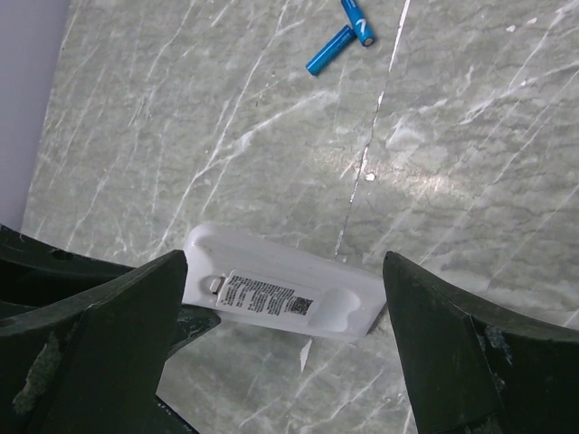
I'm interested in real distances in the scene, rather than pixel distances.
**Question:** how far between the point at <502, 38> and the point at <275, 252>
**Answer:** 7 inches

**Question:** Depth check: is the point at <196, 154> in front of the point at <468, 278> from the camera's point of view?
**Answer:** no

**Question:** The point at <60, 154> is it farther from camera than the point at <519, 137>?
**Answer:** yes

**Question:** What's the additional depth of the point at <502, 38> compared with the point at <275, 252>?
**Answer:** 1 inch

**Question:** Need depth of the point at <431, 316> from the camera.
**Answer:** 4 inches

